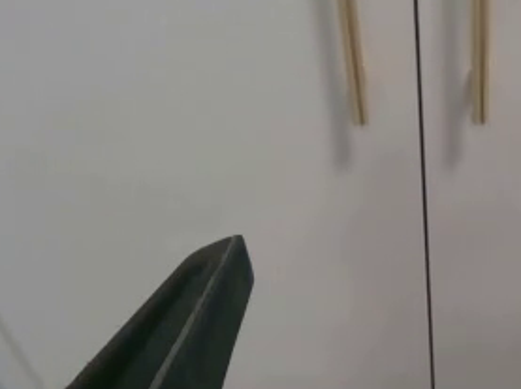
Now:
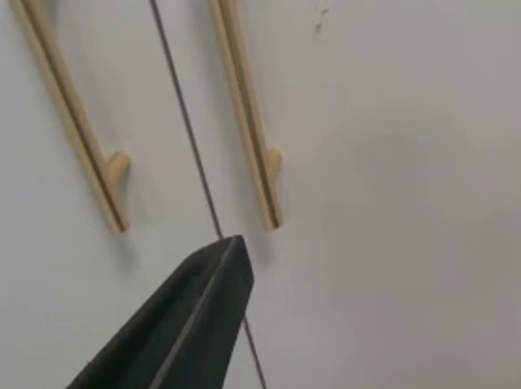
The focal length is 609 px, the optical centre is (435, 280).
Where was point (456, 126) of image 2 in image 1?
out of view
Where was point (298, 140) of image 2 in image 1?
[498, 54]
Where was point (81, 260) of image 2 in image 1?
[309, 154]
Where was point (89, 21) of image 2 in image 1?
out of view
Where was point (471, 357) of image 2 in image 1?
out of view
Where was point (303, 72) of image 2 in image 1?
[514, 0]
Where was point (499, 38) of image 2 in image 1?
out of view
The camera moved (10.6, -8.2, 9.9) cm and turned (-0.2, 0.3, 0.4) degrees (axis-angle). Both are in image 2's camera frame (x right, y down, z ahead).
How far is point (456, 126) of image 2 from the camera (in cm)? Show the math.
In image 1: out of view, so can't triangulate
Depth by eye ~ 29.9 cm
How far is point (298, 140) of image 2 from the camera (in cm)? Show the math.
In image 1: (498, 54)
Lens distortion: small
With the camera's turn undone = (498, 54) rotated by (0.2, -0.3, -0.4) degrees = (493, 51)
Disparity in x = 493 - 298 = 195 px
Pixels from centre = 493 - 435 = 58 px
Depth = (focal length * move right - pixels from centre * move ahead) / disparity = (609 * 10.6 - 58 * 9.9) / 195 = (6455.4 - 574.2) / 195 = 5881.2 / 195 = 30.2 cm
